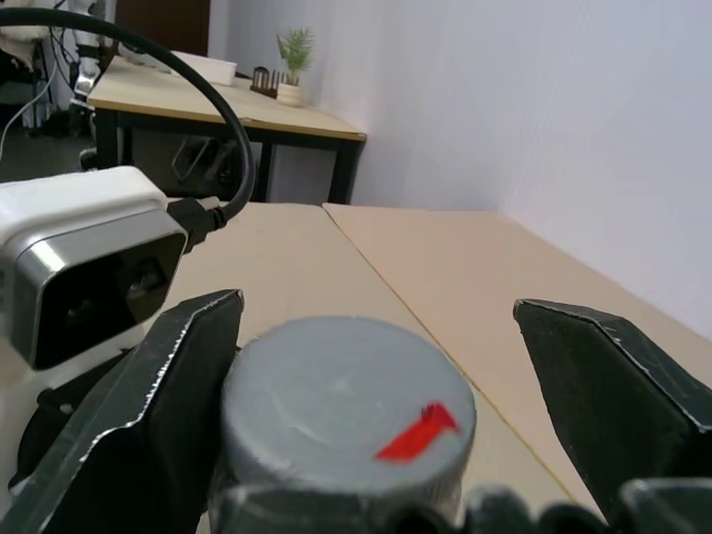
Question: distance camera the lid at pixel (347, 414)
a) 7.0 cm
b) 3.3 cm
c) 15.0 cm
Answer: a

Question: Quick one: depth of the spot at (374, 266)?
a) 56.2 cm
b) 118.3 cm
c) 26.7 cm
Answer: a

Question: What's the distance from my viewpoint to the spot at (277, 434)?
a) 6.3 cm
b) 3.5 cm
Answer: a

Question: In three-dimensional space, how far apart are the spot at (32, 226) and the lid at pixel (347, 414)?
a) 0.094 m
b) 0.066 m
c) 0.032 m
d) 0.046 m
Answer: a

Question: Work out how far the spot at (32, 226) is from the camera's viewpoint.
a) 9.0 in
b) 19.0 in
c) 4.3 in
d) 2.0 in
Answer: c

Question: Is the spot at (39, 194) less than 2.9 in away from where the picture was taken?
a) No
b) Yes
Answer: a

